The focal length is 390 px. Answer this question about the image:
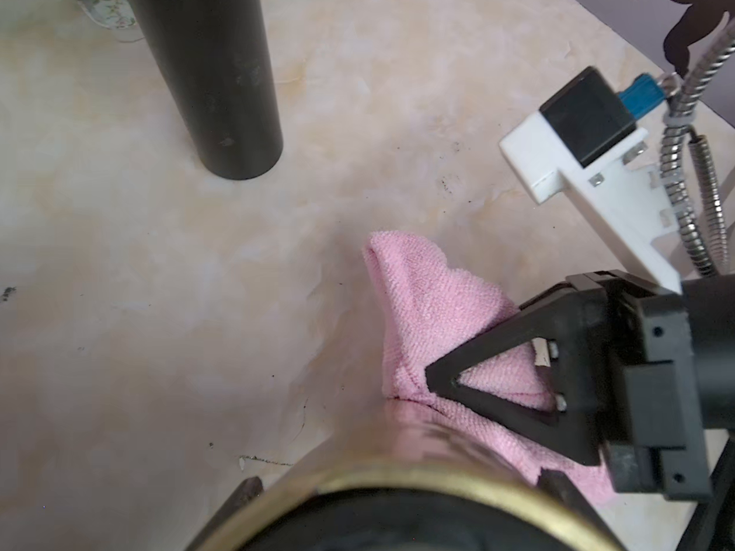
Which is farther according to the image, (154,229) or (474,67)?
(474,67)

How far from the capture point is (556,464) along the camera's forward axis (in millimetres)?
169

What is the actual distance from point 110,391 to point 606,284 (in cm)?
28.0

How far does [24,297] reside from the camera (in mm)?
263

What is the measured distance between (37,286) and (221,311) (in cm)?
11.4

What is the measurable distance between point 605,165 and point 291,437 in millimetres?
220

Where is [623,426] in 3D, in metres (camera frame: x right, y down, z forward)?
(0.094, 0.052, 0.136)

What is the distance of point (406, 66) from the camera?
37.4cm

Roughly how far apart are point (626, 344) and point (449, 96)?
0.291 meters

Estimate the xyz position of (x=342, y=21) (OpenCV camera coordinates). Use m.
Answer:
(-0.023, -0.230, 0.385)

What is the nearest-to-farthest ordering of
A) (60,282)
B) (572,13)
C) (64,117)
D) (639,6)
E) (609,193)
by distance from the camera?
(609,193) < (60,282) < (64,117) < (572,13) < (639,6)

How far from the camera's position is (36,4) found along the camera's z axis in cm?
35.0

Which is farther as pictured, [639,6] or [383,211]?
[639,6]

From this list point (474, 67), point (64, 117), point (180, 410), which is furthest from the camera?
point (474, 67)

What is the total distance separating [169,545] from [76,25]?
38.1cm

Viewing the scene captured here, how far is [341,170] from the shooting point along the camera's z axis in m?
0.323

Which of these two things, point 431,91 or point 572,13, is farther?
point 572,13

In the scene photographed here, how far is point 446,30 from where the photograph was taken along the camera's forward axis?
39.8 centimetres

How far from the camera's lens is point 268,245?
0.293m

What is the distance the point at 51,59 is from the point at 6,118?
59mm

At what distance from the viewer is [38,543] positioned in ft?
0.717

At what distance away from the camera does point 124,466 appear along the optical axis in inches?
9.23

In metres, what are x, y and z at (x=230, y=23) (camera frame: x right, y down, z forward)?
(-0.068, -0.119, 0.205)
